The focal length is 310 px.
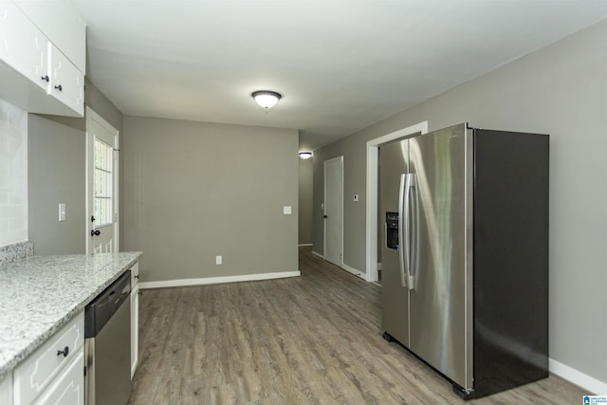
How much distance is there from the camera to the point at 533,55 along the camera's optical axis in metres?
2.46

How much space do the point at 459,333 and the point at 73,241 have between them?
10.1ft

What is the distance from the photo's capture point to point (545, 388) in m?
2.15

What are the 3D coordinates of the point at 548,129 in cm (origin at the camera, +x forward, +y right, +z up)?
(237, 184, 55)

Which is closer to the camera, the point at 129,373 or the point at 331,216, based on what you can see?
the point at 129,373

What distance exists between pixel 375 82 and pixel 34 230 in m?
3.04

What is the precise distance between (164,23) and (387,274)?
2.60m

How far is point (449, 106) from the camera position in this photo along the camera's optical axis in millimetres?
3307

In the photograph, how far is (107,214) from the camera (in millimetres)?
3635

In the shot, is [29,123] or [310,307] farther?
[310,307]

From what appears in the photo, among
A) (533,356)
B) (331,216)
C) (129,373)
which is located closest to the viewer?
(129,373)

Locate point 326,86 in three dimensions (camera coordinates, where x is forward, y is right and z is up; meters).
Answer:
(3.25, 0.24, 1.20)

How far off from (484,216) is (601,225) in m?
0.75

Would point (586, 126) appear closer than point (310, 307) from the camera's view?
Yes

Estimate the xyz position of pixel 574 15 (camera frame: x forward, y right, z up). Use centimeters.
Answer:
(198, 170, 118)

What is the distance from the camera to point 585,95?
2137 millimetres

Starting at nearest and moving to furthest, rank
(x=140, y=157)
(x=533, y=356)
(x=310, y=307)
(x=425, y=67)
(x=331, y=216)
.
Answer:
(x=533, y=356) < (x=425, y=67) < (x=310, y=307) < (x=140, y=157) < (x=331, y=216)

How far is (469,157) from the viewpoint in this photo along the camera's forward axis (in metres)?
2.04

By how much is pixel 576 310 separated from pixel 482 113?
1.75 metres

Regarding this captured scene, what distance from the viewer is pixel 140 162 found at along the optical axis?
443cm

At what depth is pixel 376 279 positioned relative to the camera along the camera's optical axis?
16.4 ft

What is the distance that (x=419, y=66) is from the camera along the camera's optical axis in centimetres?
276

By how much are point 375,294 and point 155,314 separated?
2.74m
